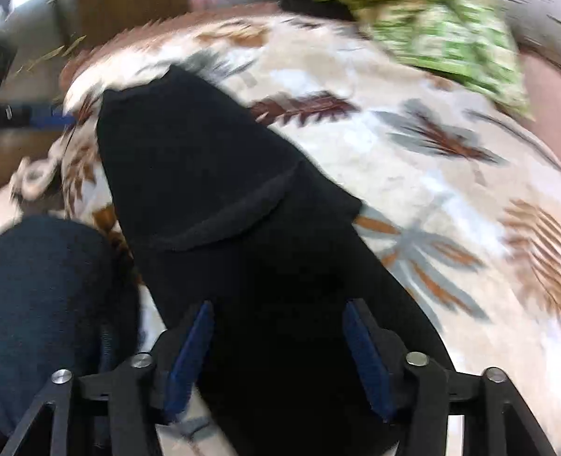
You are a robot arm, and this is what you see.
Prompt: Camera distance of the leaf-patterned bedspread near column 457, row 188? (in centimeters) Reply in plain English.
Response: Looks like 22.8 cm.

Prompt: I'd like the distance from the camera to pixel column 206, row 422. (in centimeters) Reply in plain English.
Response: Close to 13.6 cm.

Prompt: Pixel column 351, row 129 and pixel column 78, row 332: which of them is farther from the lens? Reply in plain English.
Response: Pixel column 351, row 129 is more distant.

Prompt: Camera-to-pixel column 207, row 36 range? (in centimeters) Reply in plain English.
Response: 42.8 cm from the camera.

Prompt: Compute the depth of pixel column 365, row 63 in camera coordinates. (in centimeters) Reply in plain English.
Response: Roughly 32.8 cm from the viewpoint.

Prompt: What distance is there between pixel column 207, row 36 and pixel column 365, row 63? (in centimeters) Reply in plain English.
Response: The distance is about 29.6 cm.

Prompt: Which object lies further away from the lens, pixel column 52, row 277 or pixel column 429, row 120? Reply in plain English.
Response: My answer is pixel column 429, row 120.

